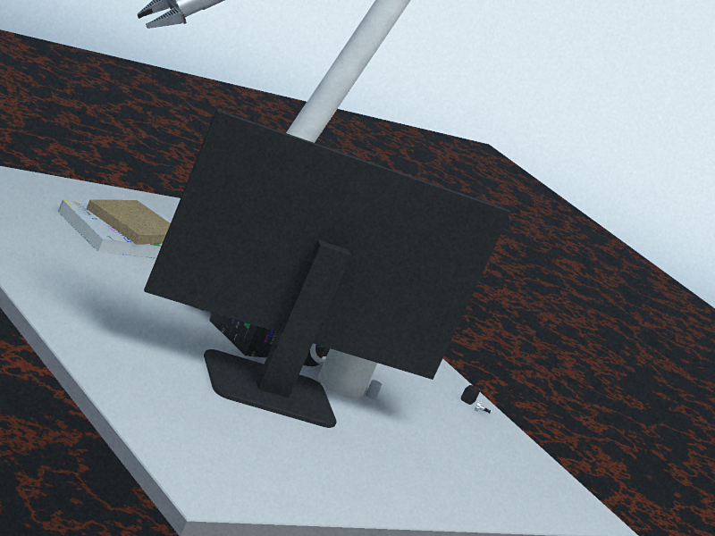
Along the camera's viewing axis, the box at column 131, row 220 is 334 centimetres out.
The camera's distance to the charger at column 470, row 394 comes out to 330 centimetres.
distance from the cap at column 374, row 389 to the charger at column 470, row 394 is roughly 25 centimetres
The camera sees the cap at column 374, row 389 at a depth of 313 centimetres.
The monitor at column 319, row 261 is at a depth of 287 centimetres.
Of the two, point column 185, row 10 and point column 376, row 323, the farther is point column 185, row 10.
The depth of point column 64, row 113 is 708 centimetres.
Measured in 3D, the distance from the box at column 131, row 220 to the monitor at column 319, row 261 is 60 centimetres.
